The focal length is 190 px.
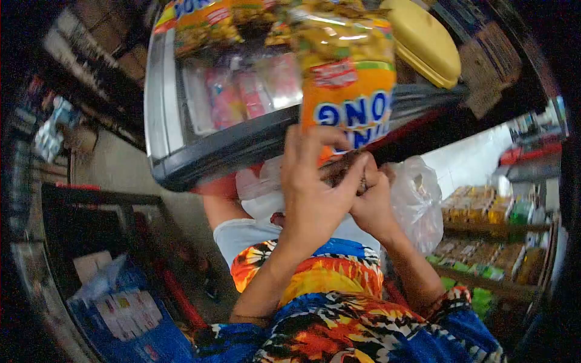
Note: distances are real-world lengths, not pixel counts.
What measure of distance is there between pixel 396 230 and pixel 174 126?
1.051 feet

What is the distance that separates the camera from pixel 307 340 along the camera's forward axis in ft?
0.496

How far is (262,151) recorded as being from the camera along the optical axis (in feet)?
0.622

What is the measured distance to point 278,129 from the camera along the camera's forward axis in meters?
0.185

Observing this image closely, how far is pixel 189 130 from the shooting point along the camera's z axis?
21.7cm

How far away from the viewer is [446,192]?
120.7 cm

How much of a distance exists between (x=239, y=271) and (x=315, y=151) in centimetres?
38.4

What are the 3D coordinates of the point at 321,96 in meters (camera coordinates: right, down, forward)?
(0.024, -0.066, 0.127)

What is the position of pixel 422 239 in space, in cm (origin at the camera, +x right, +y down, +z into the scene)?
(40.7, 17.0, 44.6)

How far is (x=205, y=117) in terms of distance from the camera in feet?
0.921

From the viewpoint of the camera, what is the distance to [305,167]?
14.7cm

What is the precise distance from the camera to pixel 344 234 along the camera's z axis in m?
0.434

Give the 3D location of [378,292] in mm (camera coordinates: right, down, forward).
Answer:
(205, 253, 343)

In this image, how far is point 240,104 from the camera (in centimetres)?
33.9
